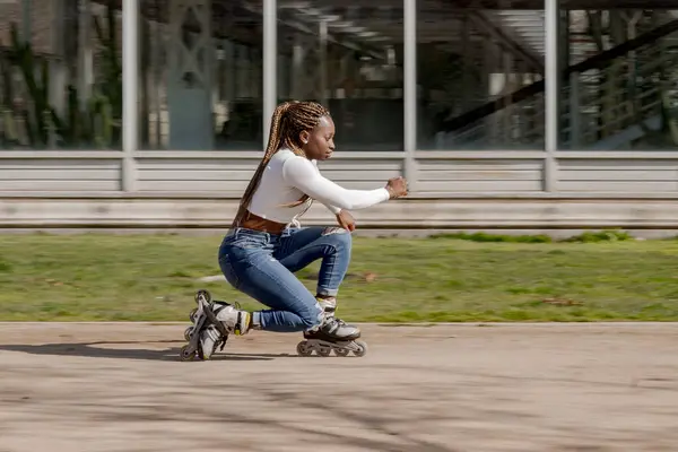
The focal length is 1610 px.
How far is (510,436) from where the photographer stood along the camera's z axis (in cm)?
638

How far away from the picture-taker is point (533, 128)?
18.4 metres

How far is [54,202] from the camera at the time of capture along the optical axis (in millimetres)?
17719

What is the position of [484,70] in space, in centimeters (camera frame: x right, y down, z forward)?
(165, -177, 1839)

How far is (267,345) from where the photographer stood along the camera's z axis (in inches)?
373

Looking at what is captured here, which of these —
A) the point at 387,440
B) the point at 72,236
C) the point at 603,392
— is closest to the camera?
the point at 387,440

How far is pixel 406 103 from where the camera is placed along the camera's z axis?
18.3 meters

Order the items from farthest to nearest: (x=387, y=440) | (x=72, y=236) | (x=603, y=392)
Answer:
(x=72, y=236)
(x=603, y=392)
(x=387, y=440)

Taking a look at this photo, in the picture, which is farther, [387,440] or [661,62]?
[661,62]

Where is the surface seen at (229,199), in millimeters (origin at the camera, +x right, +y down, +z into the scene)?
(-1224, -298, 18109)

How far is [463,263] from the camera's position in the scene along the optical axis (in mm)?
14000

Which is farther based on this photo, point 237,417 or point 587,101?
point 587,101

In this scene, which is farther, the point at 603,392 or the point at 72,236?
the point at 72,236

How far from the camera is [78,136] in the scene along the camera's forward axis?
18578 mm

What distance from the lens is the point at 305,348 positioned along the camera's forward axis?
8.81m

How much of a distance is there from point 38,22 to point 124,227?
275cm

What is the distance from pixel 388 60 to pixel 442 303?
23.6ft

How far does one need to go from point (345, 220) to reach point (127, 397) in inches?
73.9

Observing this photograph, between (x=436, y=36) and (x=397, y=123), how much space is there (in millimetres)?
1083

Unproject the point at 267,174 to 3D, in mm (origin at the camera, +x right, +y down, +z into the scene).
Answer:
(-387, -277, 8695)

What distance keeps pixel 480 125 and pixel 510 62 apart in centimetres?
79

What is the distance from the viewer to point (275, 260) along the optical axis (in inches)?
348

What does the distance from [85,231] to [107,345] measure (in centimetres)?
834
